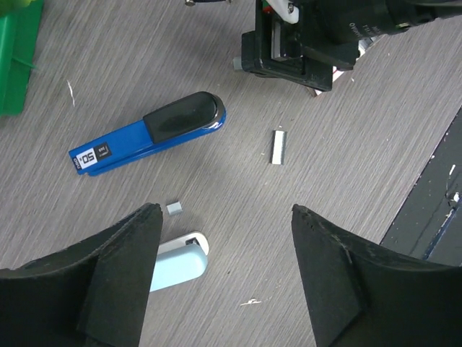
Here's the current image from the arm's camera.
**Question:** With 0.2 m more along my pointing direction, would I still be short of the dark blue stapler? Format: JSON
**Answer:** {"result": false}

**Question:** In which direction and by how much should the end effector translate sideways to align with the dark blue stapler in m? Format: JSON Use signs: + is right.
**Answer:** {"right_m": -0.023}

